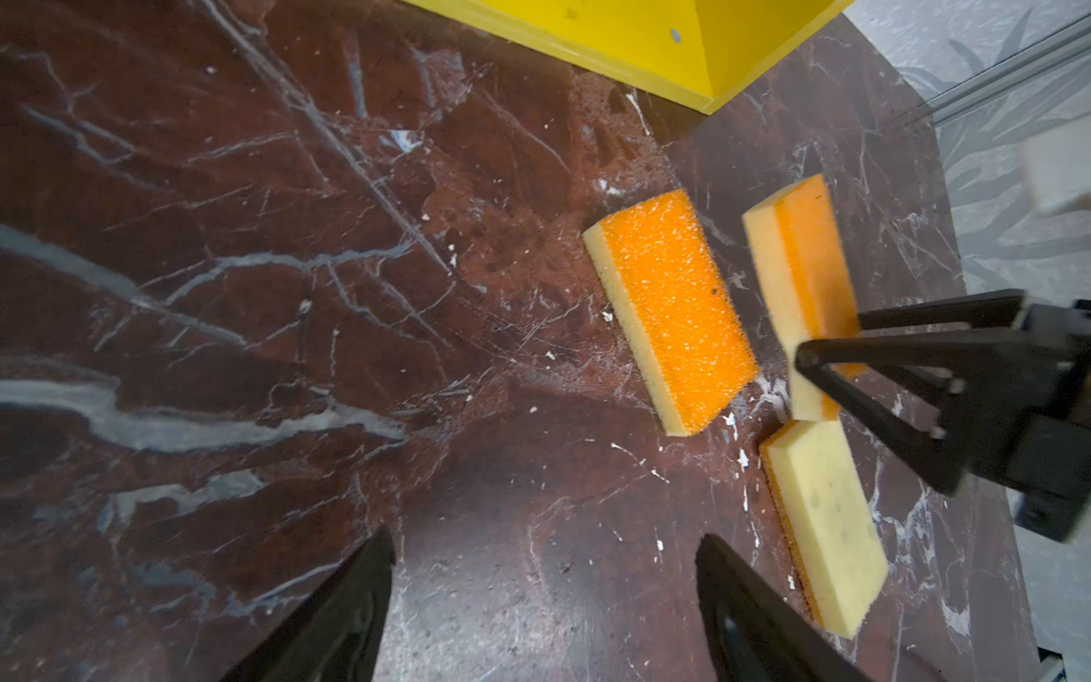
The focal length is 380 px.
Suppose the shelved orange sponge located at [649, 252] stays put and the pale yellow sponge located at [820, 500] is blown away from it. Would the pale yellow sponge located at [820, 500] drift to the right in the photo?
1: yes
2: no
1
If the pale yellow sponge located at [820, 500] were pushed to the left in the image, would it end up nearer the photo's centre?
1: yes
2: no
1
